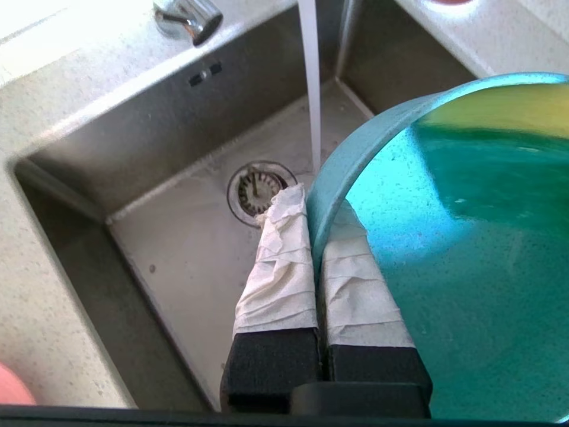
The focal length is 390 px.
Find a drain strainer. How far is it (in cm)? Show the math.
Position in the image: (260, 178)
Edge pixels: (233, 214), (278, 163)
Size in pixels = √((278 − 233)² + (214 − 163)²) = 68 px
Physical size ≈ 11.3 cm
Distance = focal length × physical size ÷ size in pixels = 390 × 11.3 ÷ 68 = 64.8 cm
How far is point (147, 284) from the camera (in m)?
0.574
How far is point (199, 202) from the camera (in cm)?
61.6
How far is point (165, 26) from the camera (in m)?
0.462
